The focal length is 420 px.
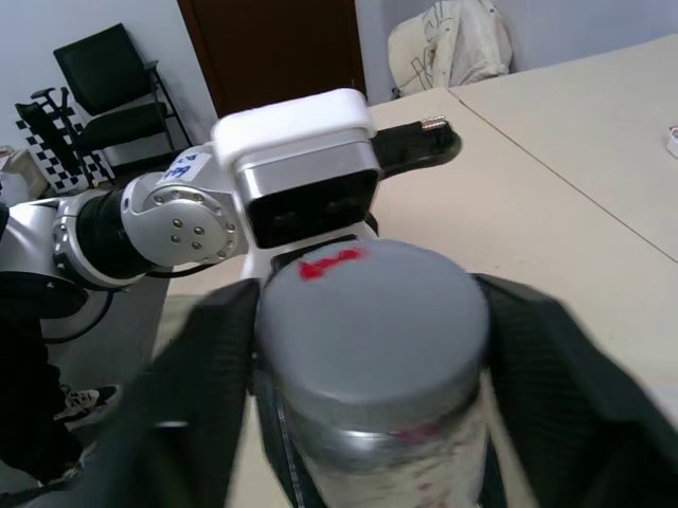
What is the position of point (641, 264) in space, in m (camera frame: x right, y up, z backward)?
(0.255, -0.010, -0.341)

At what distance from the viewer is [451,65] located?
1249mm

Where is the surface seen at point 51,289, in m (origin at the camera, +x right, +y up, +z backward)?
(-0.174, -0.023, -0.258)

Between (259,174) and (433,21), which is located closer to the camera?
(259,174)

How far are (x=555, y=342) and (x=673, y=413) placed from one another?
0.836ft

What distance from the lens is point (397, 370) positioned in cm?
7.5

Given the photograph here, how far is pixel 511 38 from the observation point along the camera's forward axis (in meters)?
1.170

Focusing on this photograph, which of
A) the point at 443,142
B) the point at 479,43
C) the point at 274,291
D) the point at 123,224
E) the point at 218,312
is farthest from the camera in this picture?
the point at 479,43

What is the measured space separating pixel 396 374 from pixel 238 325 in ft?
0.097

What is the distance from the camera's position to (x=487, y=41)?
1121mm

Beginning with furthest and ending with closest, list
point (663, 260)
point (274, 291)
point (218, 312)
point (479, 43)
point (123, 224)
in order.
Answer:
1. point (479, 43)
2. point (663, 260)
3. point (123, 224)
4. point (274, 291)
5. point (218, 312)

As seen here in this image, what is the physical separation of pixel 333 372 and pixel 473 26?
1324 millimetres

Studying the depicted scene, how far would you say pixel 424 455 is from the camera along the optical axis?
0.079m

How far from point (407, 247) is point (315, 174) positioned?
1.40 inches

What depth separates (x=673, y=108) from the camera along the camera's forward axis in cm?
53.4

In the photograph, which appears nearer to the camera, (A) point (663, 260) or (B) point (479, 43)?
(A) point (663, 260)

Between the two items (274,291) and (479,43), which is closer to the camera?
(274,291)

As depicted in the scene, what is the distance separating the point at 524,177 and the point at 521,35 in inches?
34.42

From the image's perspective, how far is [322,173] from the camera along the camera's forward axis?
0.394 ft

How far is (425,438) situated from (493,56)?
4.082 ft

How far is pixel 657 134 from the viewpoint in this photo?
0.492m

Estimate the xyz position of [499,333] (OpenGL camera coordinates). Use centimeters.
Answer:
(3.4, -1.7, -8.4)

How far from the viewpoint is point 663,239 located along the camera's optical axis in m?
0.358
